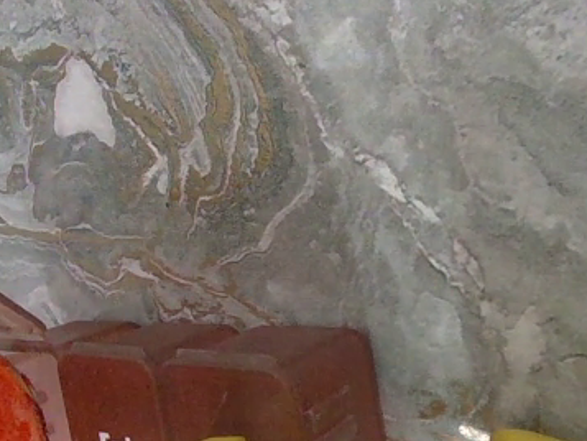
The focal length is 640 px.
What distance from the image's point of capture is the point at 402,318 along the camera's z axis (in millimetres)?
101

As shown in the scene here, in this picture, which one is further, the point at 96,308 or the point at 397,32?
the point at 96,308

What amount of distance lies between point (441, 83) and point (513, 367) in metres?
0.04

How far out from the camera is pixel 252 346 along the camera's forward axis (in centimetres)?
10.1

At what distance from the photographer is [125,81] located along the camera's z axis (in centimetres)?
13.4

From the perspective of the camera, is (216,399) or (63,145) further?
(63,145)

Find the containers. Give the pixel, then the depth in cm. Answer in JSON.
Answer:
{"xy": [288, 418], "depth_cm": 9.0}

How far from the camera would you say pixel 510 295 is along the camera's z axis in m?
0.09

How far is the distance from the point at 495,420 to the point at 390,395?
18mm

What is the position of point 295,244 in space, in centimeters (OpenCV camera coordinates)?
(0.1, 0.4, 11.3)

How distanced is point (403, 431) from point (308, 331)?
23 millimetres

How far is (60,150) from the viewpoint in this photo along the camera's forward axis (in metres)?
0.15

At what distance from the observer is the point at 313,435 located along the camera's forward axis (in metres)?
0.09

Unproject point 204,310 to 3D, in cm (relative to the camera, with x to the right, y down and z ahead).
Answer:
(-1.7, 1.8, 13.0)

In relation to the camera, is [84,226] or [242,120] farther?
[84,226]

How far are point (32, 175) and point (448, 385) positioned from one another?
0.11 m

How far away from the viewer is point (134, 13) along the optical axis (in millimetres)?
129

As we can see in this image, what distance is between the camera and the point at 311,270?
11.1cm
